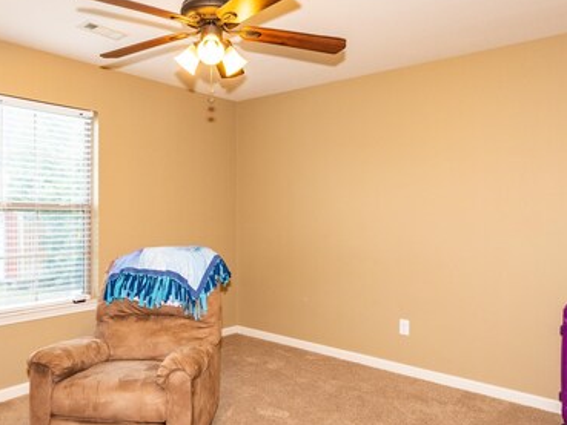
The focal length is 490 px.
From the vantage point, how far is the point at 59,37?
3.30 m

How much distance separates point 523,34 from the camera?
138 inches

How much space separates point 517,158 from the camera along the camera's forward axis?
369 centimetres

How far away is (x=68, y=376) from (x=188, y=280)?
2.84 feet

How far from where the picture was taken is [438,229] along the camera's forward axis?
4.06 meters

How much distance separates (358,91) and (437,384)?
100 inches

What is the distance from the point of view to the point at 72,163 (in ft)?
12.7

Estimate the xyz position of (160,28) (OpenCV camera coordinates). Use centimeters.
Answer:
(-82, -123, 319)

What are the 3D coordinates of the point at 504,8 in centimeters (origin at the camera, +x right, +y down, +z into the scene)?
(130, -122, 304)

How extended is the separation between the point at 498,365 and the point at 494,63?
2217 mm

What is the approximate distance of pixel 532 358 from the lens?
11.9 feet

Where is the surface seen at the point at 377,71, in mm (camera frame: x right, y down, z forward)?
(795, -1224, 4333)

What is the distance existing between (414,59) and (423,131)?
1.90 ft

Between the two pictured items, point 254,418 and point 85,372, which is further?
point 254,418

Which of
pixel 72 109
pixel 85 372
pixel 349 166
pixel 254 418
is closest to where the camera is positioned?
pixel 85 372

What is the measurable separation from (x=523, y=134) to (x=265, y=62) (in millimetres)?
1988

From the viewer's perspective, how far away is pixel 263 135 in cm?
521

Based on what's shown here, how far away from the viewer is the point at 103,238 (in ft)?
13.3

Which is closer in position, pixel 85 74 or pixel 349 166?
pixel 85 74

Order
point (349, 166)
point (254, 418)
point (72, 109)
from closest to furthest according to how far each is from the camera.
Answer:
point (254, 418) → point (72, 109) → point (349, 166)

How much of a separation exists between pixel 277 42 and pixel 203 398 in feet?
6.18

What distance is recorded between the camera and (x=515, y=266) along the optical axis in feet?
12.2

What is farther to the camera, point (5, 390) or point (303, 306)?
point (303, 306)
